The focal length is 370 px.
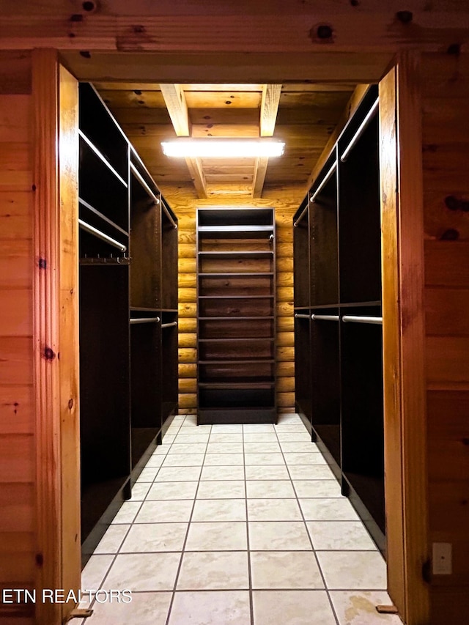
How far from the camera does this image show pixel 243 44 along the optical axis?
123 cm

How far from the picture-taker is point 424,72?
48.9 inches

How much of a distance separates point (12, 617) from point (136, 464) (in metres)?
1.13

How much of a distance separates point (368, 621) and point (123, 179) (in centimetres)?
236

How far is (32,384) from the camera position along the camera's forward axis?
1.24 meters

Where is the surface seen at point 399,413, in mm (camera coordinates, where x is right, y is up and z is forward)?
(565, -345, 1253)

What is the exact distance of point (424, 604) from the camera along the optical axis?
4.00ft

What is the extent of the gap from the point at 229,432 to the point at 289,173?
265cm

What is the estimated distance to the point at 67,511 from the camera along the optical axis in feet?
4.20

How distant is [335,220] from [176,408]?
2.46 metres

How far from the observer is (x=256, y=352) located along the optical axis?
3951 mm

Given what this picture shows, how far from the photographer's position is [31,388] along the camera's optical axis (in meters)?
1.24

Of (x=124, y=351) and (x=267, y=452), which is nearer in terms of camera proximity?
(x=124, y=351)

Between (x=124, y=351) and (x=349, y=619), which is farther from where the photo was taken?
(x=124, y=351)

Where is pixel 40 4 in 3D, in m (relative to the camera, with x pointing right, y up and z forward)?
(-0.65, 1.03, 1.23)

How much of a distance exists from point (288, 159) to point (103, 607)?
3.45 m

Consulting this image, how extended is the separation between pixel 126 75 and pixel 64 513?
5.16 ft

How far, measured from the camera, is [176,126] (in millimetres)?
2590

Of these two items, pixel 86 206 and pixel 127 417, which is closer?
pixel 86 206

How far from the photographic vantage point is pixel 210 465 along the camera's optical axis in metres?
2.59

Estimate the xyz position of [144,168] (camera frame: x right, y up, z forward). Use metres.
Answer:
(-0.63, 1.01, 2.58)

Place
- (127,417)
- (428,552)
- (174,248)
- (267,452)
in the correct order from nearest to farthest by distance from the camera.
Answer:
(428,552) < (127,417) < (267,452) < (174,248)

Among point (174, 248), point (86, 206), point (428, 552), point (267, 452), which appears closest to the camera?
point (428, 552)
